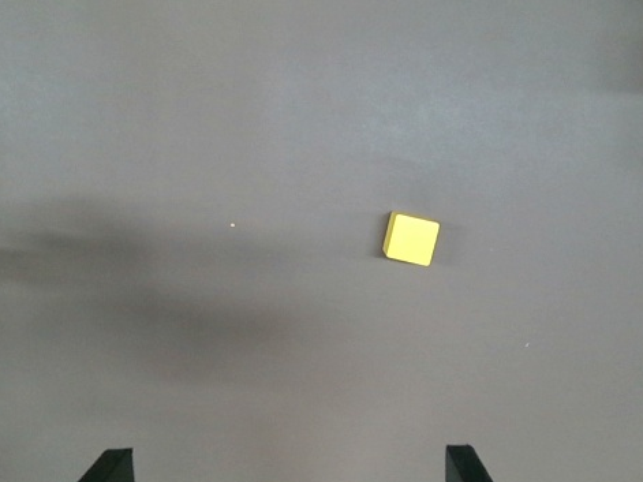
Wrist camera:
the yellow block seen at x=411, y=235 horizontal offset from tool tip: Right 110 mm.
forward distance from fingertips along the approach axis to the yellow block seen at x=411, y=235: 430 mm.
